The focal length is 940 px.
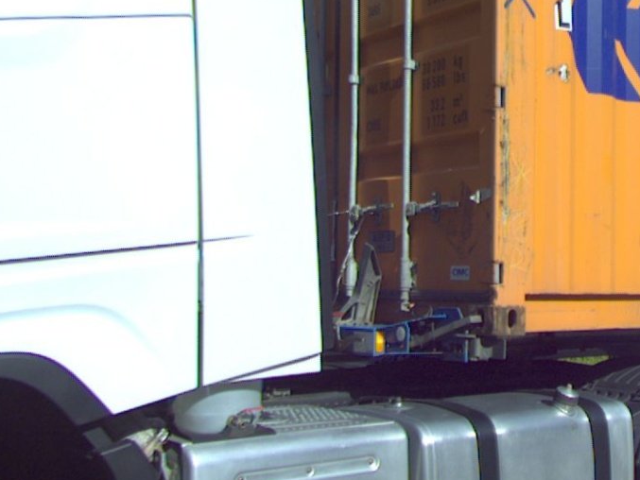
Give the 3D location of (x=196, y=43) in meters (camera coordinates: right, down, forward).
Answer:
(-0.38, -0.60, 3.09)

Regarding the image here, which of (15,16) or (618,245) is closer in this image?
(15,16)

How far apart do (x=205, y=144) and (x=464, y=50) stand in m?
1.55

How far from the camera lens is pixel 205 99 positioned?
310 centimetres

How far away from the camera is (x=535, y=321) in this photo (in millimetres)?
3857

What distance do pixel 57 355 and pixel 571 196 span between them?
7.42 ft

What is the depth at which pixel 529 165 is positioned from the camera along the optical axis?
12.8 ft

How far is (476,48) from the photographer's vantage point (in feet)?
13.4

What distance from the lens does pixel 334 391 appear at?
426cm

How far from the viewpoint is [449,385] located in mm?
4504

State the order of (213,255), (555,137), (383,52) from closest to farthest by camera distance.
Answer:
(213,255), (555,137), (383,52)

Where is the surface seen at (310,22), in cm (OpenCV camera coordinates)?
(-2, -71, 325)

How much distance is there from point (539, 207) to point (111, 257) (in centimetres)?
183

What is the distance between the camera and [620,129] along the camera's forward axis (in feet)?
13.7

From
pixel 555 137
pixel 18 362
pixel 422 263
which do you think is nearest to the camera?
pixel 18 362

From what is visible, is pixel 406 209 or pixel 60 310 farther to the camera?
pixel 406 209

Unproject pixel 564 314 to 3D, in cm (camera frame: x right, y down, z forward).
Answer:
(107, 31, 399)

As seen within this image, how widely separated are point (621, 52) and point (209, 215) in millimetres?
2189

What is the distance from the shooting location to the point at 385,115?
4617 mm

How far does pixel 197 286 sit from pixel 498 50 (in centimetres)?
172

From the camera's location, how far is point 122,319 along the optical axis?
9.66 ft

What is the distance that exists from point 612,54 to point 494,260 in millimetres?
1099
